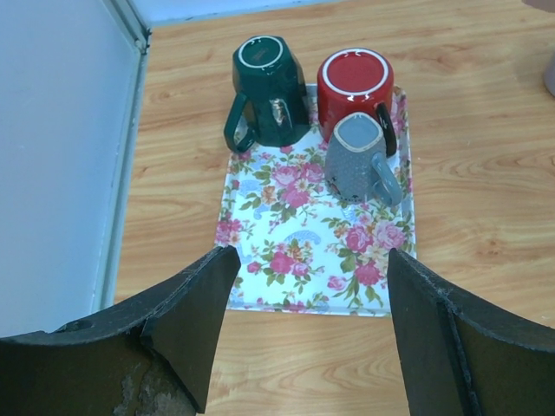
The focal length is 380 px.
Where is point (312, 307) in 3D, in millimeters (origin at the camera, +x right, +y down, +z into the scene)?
(36, 101, 378)

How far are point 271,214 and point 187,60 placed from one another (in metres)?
0.30

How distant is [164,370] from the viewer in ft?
0.28

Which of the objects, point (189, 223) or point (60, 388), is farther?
point (189, 223)

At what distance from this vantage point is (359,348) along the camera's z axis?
356 mm

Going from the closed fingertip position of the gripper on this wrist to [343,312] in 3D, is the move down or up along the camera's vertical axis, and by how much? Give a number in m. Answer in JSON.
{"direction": "down", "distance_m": 0.085}

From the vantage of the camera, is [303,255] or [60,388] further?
[303,255]

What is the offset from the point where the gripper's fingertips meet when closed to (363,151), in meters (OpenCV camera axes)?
(0.069, -0.072, 0.199)

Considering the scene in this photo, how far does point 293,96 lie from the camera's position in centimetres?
41.5

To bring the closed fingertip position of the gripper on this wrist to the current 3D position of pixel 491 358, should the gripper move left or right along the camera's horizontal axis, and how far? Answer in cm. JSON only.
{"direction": "right", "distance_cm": 2.5}

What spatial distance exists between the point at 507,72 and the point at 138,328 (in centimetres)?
55.5

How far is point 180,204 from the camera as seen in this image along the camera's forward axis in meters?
0.46

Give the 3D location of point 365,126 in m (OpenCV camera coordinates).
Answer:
(0.086, -0.079, 0.358)

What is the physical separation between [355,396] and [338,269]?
0.12m

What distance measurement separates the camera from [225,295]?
5.68 inches

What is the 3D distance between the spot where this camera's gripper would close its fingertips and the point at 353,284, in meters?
0.25

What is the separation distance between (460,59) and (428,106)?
0.10 m

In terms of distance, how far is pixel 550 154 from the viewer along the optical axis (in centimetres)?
40.8

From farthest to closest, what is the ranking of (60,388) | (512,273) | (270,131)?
(270,131), (512,273), (60,388)

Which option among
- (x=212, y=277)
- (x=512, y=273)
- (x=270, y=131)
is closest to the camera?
(x=212, y=277)

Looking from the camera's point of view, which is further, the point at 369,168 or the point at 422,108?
the point at 422,108

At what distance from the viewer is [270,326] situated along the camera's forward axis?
381 mm

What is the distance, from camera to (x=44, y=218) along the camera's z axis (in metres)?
0.41

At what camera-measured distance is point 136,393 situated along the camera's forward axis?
7.2 cm

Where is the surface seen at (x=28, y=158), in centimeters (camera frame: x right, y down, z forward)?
(-25.3, -5.1, 40.4)

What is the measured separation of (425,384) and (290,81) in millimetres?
356

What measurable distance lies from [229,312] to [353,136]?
219 mm
